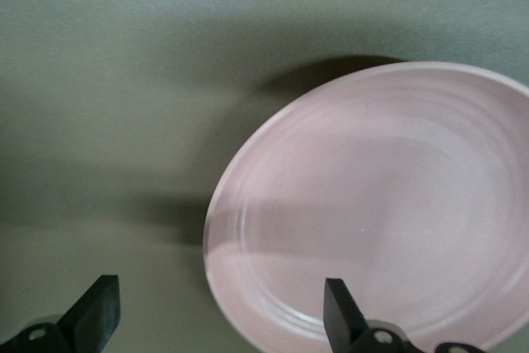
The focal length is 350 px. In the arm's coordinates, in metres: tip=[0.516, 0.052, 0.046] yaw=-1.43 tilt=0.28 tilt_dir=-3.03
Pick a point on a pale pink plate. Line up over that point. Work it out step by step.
Pale pink plate: pixel (383, 183)
Spot straight below the gripper: (226, 248)
Error right in the picture ≈ 0.088 m
Error up in the picture ≈ 0.037 m
Picture right, in the arm's axes = (cos(yaw), sin(yaw)) = (cos(-1.43), sin(-1.43)) = (0.140, -0.990)
Picture up, in the arm's axes = (-sin(yaw), cos(yaw)) = (0.990, 0.140)
Move = error right * picture right + error up * picture up = 0.088 * (0.140, -0.990) + 0.037 * (0.990, 0.140) = (0.049, -0.082) m
Goal = tip + move = (0.516, 0.052) + (0.049, -0.082) = (0.565, -0.030) m
Length of the move = sqrt(0.049^2 + (-0.082)^2) = 0.096 m
Already lined up (within 0.02 m)? 0.096 >= 0.02, so no
